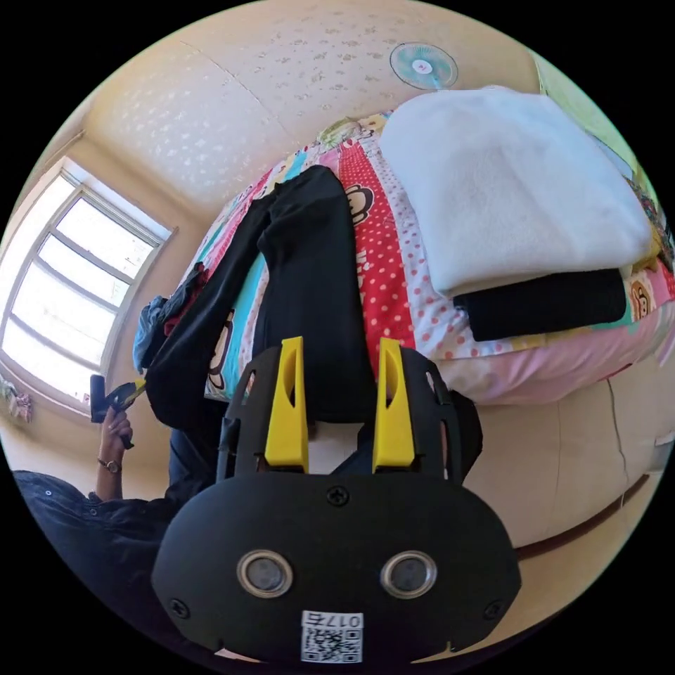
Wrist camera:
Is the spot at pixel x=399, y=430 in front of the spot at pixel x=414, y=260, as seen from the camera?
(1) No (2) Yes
2

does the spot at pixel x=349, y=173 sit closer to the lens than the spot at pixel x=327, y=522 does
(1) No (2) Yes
1

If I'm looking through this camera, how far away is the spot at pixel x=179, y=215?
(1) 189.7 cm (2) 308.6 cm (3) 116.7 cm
3

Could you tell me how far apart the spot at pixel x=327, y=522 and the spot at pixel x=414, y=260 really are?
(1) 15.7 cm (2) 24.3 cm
2

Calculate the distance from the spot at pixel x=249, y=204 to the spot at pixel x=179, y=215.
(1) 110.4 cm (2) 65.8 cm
1

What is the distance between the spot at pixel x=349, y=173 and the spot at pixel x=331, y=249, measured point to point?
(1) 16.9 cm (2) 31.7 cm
2

